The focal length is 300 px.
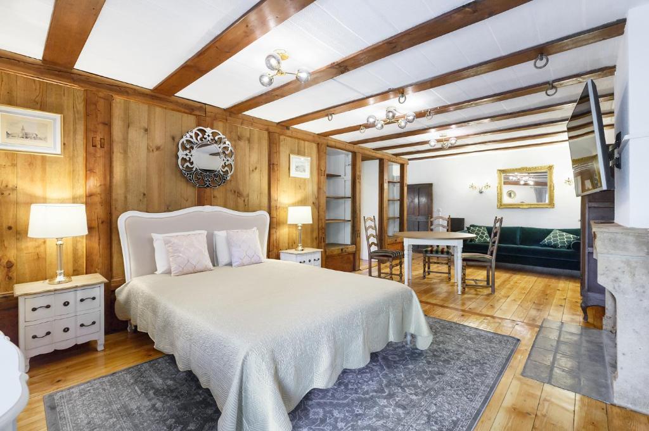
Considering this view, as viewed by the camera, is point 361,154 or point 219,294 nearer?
point 219,294

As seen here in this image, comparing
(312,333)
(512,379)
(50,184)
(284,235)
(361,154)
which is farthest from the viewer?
(361,154)

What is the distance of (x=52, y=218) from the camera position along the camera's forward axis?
7.69ft

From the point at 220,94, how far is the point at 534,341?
402cm

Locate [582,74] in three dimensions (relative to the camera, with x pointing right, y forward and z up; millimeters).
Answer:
(2412, 2830, 1320)

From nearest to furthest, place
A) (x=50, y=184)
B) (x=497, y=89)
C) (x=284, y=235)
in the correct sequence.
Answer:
(x=50, y=184) → (x=497, y=89) → (x=284, y=235)

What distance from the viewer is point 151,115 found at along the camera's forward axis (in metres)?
3.27

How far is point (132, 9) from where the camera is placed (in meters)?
1.93

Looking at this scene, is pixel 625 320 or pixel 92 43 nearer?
pixel 625 320

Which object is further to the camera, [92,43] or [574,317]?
[574,317]

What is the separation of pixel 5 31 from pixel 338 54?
2402 mm

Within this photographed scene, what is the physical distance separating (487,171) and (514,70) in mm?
4945

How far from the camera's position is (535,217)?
6.60 m

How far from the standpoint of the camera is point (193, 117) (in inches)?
142

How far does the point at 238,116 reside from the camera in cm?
399

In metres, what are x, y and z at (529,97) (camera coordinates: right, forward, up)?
(2.37, 3.50, 1.37)

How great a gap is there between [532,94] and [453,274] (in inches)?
127

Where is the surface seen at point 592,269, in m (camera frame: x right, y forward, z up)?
(2.88, 3.25, -0.58)

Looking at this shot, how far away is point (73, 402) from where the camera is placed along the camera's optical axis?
6.22ft

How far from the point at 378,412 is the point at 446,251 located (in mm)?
3467

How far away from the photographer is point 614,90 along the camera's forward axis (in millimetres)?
2986

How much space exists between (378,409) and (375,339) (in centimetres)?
44

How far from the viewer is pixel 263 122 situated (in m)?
4.31
